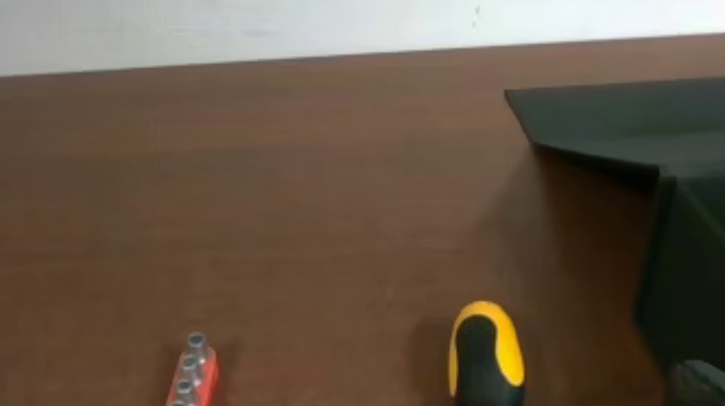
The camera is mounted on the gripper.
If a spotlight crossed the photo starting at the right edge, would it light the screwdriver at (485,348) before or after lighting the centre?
Before
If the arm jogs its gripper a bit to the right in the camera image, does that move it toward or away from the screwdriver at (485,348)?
Toward
